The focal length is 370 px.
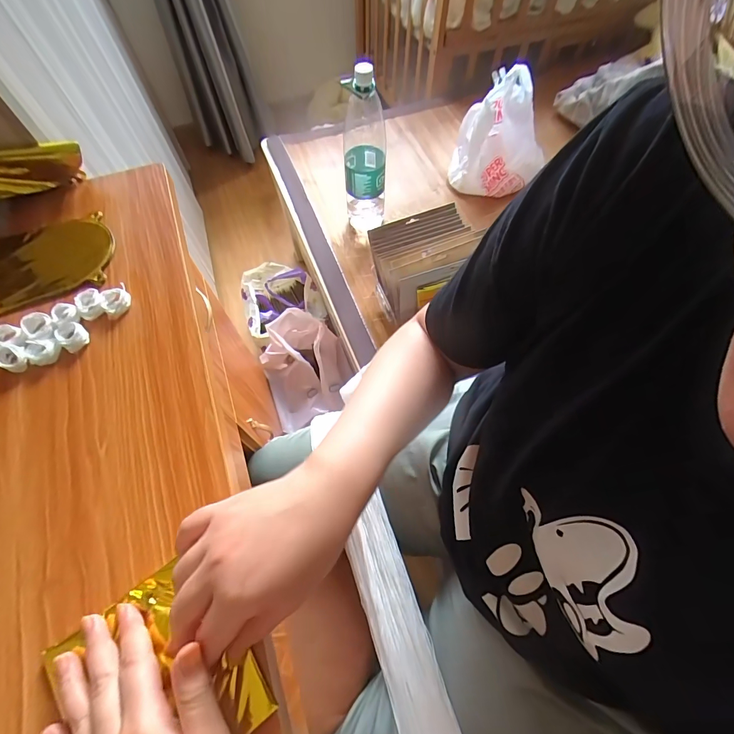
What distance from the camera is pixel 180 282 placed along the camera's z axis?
0.416m

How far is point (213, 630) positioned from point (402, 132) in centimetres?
116.7

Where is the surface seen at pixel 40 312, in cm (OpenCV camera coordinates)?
(-34.4, -5.8, 39.3)

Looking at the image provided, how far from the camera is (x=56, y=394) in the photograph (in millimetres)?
354

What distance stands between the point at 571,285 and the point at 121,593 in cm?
38.4

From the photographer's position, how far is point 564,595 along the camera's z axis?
29.4cm

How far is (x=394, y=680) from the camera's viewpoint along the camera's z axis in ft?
1.379

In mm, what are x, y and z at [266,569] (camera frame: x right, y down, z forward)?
(-62, 125, 229)

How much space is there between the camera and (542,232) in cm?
24.9

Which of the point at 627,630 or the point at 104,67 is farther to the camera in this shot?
the point at 104,67

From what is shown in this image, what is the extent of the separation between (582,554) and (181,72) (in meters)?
1.855

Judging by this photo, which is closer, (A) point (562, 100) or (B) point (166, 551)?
(B) point (166, 551)

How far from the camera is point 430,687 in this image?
40.6 cm

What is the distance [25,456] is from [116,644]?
18.4 centimetres

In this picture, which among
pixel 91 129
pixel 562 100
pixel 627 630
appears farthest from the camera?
pixel 562 100

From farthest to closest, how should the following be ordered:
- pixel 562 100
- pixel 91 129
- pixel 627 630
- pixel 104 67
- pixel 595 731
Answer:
1. pixel 562 100
2. pixel 104 67
3. pixel 91 129
4. pixel 595 731
5. pixel 627 630

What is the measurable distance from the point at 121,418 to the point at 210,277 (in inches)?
40.61

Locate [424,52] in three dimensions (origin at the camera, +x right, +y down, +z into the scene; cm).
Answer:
(15.7, -86.2, 102.0)

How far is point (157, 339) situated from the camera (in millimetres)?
386

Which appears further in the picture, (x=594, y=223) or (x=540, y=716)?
(x=540, y=716)

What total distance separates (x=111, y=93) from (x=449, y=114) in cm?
86.2

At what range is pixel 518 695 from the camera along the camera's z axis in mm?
385

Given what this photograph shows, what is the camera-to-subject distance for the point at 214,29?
1.290 meters
